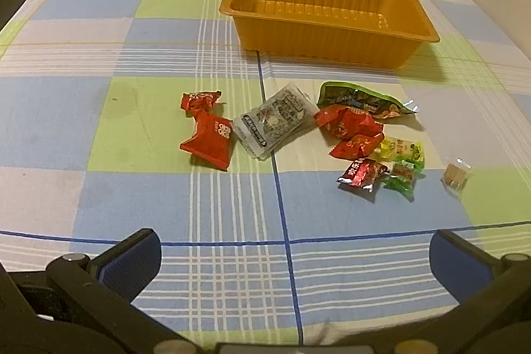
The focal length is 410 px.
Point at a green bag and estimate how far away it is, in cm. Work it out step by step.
Pixel: (362, 102)
Edges: (319, 92), (414, 113)
Apparent size = sqrt((414 - 319)**2 + (113 - 92)**2) = 97 px
Real size ~ 10.5 cm
Depth = focal length * real size / apparent size = 410 * 10.5 / 97 = 44.4 cm
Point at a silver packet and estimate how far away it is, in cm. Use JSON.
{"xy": [275, 120], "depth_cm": 39.4}
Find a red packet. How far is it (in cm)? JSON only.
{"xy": [209, 141], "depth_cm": 36.7}
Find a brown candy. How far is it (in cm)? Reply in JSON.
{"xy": [455, 175], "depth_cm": 38.3}
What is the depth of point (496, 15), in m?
0.712
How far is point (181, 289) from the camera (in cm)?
27.6
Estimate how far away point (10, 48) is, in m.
0.457
